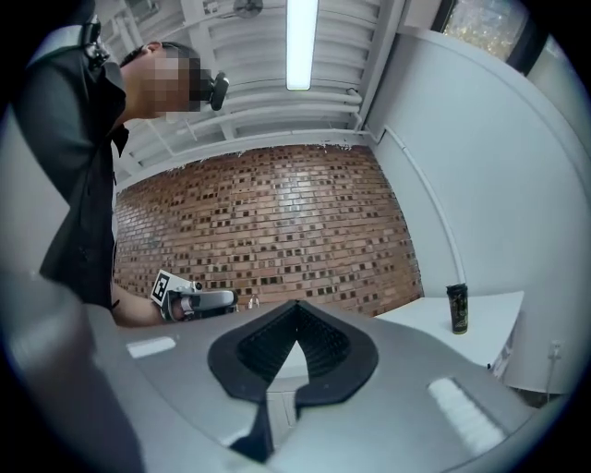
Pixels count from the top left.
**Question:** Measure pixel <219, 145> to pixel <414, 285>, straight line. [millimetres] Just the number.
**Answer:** 2319

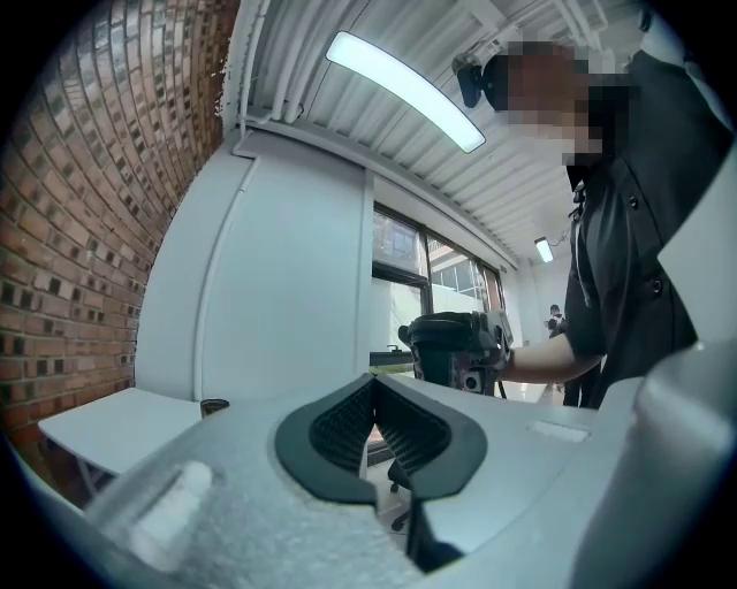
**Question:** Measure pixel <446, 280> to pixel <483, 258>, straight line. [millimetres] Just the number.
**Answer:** 1476

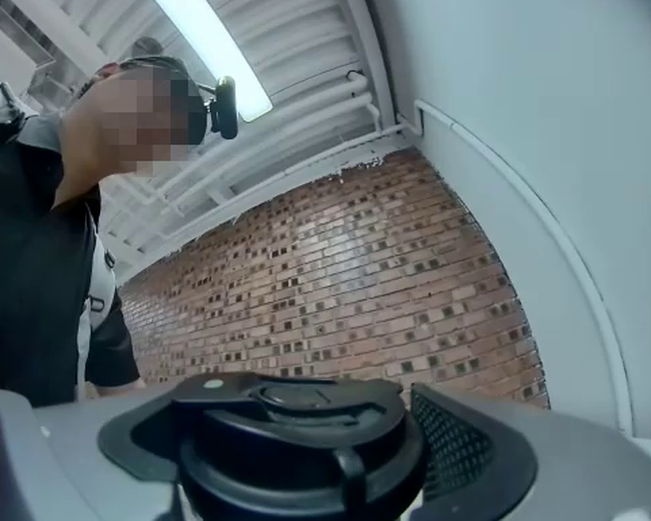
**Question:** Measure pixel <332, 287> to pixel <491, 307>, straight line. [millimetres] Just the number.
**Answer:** 736

